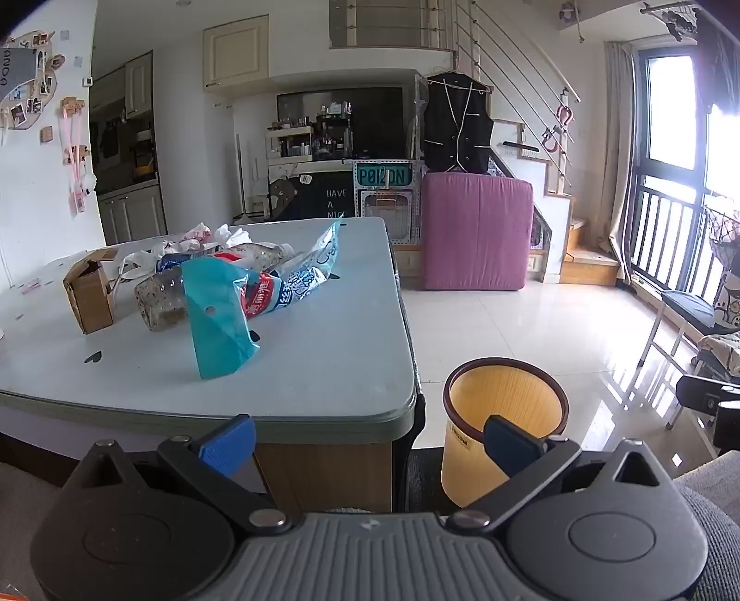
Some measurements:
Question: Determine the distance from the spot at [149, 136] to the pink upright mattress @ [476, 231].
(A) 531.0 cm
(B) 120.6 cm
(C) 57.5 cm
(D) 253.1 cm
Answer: (D) 253.1 cm

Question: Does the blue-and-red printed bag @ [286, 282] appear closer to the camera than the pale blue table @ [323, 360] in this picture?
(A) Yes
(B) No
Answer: (B) No

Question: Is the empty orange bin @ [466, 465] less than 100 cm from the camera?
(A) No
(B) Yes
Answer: (B) Yes

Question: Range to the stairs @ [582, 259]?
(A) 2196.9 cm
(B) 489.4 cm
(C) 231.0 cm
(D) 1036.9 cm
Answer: (C) 231.0 cm

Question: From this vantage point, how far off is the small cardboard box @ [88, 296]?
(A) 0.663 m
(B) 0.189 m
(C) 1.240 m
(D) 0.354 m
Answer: (D) 0.354 m

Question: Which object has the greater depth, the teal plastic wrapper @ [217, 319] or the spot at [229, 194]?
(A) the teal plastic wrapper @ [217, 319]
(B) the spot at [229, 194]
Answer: (B) the spot at [229, 194]

